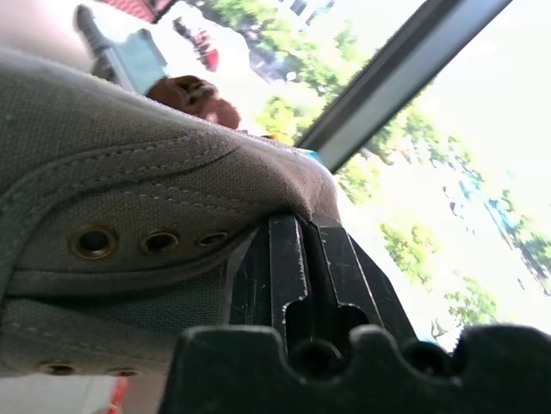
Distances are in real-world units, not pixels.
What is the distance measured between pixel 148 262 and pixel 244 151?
0.116 ft

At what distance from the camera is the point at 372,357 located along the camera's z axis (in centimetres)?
5.5

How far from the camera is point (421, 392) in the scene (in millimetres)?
49

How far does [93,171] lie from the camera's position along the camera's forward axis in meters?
0.07

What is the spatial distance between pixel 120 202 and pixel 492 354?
0.233 feet

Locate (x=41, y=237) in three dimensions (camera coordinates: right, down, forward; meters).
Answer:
(-0.045, 0.006, 0.066)

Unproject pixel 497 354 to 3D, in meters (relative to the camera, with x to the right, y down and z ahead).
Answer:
(0.035, 0.023, 0.051)

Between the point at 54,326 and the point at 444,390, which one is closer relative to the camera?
the point at 444,390

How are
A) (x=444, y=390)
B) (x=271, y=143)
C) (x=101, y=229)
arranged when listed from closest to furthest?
(x=444, y=390) < (x=101, y=229) < (x=271, y=143)

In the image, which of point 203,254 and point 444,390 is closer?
point 444,390

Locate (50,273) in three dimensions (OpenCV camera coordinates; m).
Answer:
(-0.046, 0.014, 0.070)

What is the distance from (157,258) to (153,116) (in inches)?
1.34

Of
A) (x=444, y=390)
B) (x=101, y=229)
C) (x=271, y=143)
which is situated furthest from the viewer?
(x=271, y=143)

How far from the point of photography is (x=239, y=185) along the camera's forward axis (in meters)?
0.08

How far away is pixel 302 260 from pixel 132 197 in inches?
1.47

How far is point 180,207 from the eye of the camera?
7.6cm

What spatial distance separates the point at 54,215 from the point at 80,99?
0.02 meters

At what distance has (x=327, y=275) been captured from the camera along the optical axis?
2.65 inches

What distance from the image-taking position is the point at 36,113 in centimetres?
6.2

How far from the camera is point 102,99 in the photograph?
67mm

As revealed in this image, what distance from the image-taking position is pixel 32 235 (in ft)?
0.21
